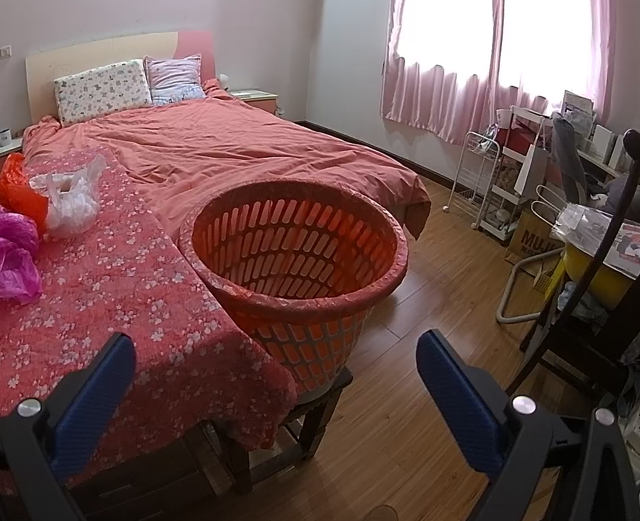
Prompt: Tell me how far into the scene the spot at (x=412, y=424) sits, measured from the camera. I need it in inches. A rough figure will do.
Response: 38 inches

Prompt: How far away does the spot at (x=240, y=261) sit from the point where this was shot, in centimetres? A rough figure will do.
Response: 54 centimetres

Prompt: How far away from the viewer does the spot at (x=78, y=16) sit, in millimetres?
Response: 1432 millimetres

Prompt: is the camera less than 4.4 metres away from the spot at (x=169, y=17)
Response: Yes

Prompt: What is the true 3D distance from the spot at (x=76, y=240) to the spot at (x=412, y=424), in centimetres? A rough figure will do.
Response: 102 centimetres

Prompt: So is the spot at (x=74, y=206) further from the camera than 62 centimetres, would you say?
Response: No

